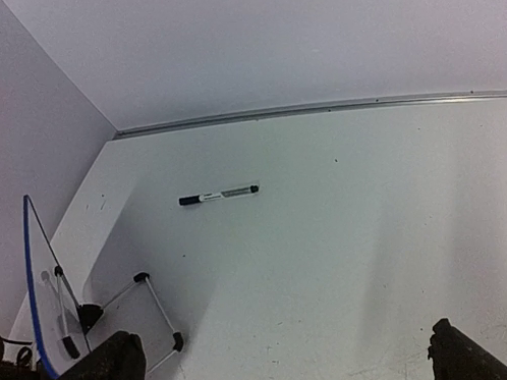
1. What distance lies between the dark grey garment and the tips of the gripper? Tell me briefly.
This image doesn't seem to have a dark grey garment in it.
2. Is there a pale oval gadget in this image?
no
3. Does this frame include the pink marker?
no
